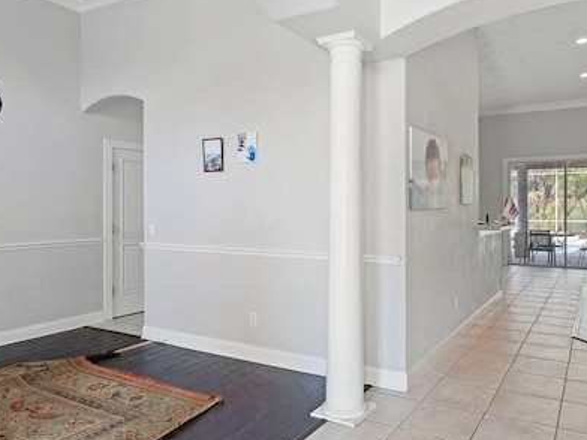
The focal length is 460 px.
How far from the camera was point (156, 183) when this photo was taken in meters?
4.74

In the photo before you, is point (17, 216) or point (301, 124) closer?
point (301, 124)

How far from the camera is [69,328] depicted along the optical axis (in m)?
5.38

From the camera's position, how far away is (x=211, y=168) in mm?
4284

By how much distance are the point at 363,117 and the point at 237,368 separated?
224 centimetres

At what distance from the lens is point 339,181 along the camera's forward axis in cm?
288

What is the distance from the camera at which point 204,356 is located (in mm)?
4216

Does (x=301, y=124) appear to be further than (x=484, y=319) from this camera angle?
No

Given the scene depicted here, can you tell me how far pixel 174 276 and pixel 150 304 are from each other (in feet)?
1.44

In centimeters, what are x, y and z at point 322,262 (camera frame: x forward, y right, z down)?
(362, 24, 33)

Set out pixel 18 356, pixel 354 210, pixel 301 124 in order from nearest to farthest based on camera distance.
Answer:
pixel 354 210 → pixel 301 124 → pixel 18 356

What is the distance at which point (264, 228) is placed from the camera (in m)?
3.96

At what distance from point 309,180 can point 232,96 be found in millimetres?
1105

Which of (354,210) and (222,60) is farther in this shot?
(222,60)

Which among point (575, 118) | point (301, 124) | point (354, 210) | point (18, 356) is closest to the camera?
point (354, 210)

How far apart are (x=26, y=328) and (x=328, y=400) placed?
352 centimetres

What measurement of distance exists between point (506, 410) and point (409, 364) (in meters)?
0.74

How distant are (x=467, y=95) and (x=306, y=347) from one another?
3143 millimetres

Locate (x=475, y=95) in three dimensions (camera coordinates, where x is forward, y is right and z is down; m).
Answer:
(5.09, 2.11, -1.45)

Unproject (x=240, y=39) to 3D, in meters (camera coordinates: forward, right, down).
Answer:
(4.09, -0.44, -1.56)

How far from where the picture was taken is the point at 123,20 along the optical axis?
5.06m

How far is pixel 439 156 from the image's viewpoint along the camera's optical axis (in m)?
3.80

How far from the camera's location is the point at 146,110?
15.8 ft
